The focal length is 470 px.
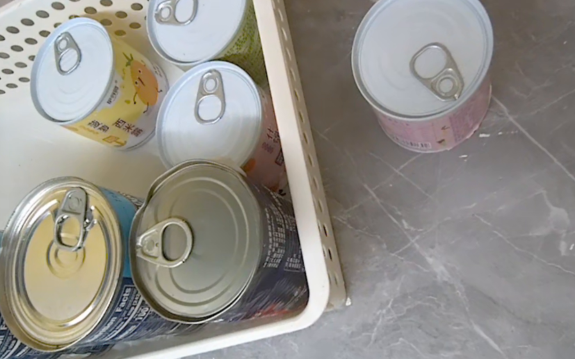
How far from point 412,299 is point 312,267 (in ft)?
0.295

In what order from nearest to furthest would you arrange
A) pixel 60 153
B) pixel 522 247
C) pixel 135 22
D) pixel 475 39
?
pixel 475 39
pixel 522 247
pixel 135 22
pixel 60 153

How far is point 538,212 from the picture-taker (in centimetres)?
27.0

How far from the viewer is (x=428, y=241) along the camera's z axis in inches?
11.41

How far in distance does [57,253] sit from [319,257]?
145 mm

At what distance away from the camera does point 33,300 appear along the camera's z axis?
10.21 inches

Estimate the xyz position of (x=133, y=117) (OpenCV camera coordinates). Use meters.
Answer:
(-0.116, -0.043, 0.365)

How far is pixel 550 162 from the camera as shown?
27.4 cm

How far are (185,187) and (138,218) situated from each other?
30 mm

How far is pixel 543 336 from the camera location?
256 millimetres

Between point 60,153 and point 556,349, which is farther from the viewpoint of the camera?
point 60,153

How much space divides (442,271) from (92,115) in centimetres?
25.9

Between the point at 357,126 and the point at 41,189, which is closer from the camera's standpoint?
the point at 41,189

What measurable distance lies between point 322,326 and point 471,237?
0.109 metres

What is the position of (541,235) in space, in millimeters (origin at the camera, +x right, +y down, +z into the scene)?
(150, 31, 267)

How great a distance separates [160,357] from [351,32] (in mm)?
238

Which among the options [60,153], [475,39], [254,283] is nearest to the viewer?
[254,283]

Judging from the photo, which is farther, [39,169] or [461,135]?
[39,169]

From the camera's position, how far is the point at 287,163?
0.249 metres

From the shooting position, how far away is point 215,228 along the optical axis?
0.228 metres

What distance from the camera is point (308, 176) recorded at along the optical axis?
0.255 m

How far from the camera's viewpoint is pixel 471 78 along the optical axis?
243 millimetres

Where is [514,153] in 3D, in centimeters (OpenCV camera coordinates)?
(14.0, -1.4, 28.2)
